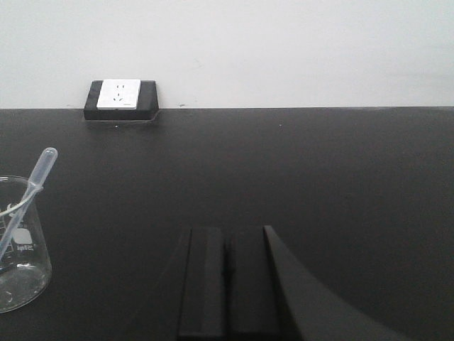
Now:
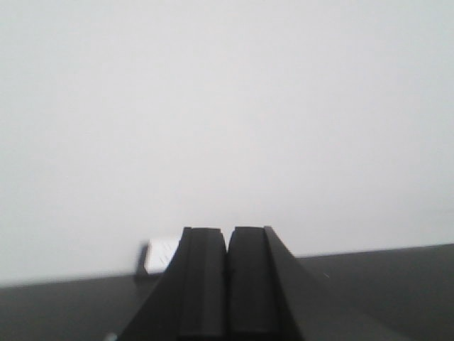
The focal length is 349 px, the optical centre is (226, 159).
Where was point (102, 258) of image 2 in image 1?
[48, 92]
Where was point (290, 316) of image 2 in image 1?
on the gripper
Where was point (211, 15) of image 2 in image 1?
out of view
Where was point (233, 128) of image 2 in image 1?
out of view
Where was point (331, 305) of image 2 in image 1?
on the gripper
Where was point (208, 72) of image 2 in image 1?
out of view
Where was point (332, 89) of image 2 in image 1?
out of view
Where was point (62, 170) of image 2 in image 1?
out of view
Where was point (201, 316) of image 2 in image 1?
on the gripper
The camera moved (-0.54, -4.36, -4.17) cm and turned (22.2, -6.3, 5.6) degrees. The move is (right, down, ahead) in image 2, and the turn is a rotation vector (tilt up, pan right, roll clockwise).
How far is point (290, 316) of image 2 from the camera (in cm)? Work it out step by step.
Same point in image 1: it moves with the camera, so can't triangulate
Depth by eye ≈ 7.1 cm
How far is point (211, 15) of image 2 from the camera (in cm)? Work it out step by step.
Same point in image 1: out of view, so can't triangulate
Depth by eye ≈ 85.6 cm
